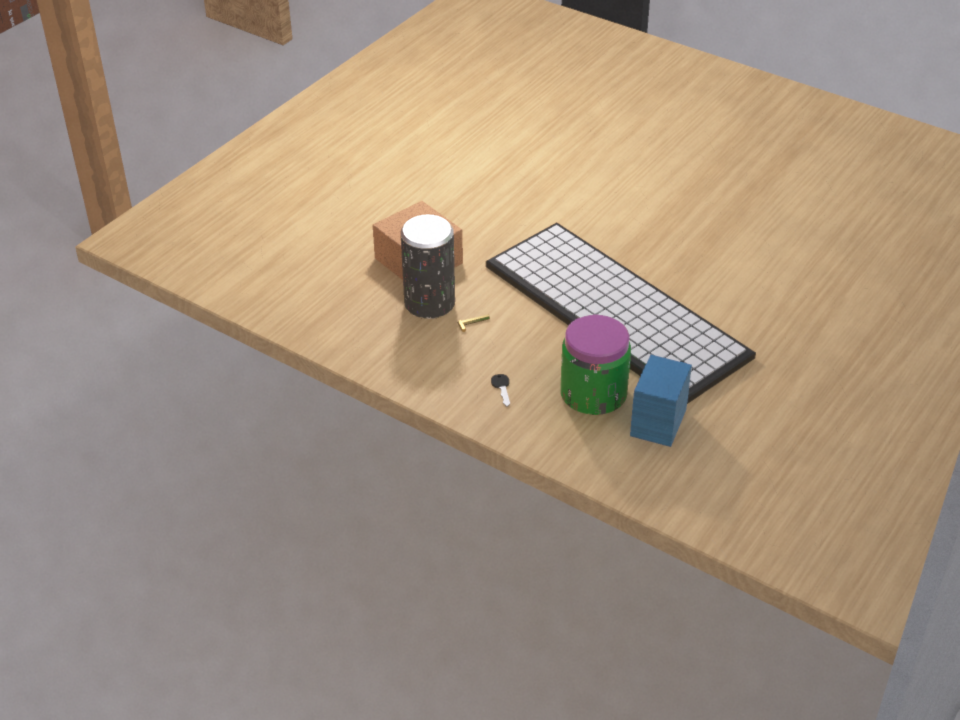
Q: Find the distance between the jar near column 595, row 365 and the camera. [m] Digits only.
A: 1.65
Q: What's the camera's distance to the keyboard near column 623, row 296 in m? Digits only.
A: 1.85
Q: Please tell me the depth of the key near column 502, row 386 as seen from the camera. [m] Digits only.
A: 1.74
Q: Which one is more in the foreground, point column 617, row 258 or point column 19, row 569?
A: point column 617, row 258
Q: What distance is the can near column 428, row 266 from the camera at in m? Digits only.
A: 1.78
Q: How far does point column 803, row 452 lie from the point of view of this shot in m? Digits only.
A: 1.66
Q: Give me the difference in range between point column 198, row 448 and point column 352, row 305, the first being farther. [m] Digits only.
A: 0.93
